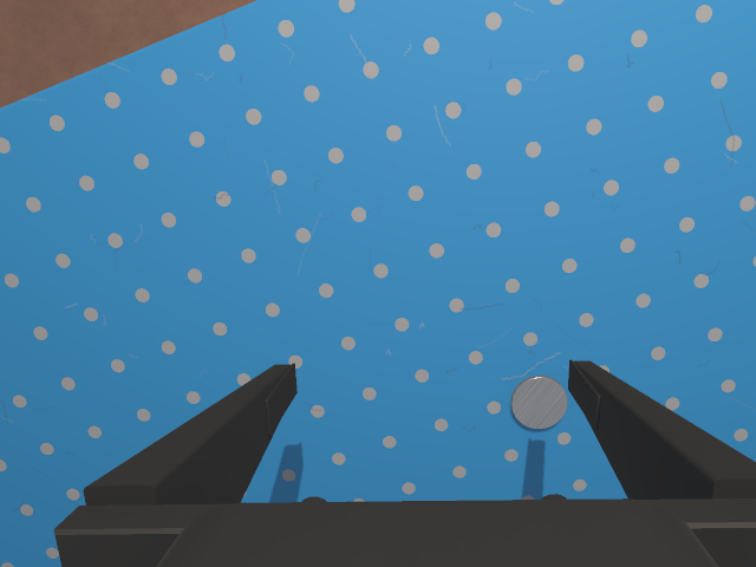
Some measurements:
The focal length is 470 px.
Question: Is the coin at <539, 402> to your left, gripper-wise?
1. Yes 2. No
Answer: 2

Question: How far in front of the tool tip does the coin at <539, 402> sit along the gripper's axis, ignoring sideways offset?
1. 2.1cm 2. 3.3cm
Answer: 2

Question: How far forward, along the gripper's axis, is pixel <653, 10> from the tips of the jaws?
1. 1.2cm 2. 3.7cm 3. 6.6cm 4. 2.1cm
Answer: 2

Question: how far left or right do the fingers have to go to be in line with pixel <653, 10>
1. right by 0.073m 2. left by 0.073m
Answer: 1

